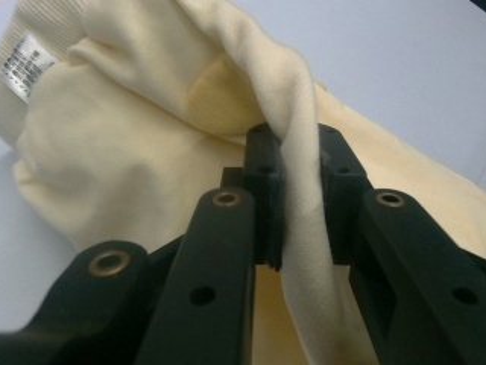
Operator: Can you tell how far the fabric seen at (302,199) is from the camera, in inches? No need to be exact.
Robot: Around 4 inches.
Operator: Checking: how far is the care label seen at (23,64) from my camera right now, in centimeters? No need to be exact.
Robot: Around 13 centimeters.
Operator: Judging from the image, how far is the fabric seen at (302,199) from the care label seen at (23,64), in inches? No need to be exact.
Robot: Around 5 inches.
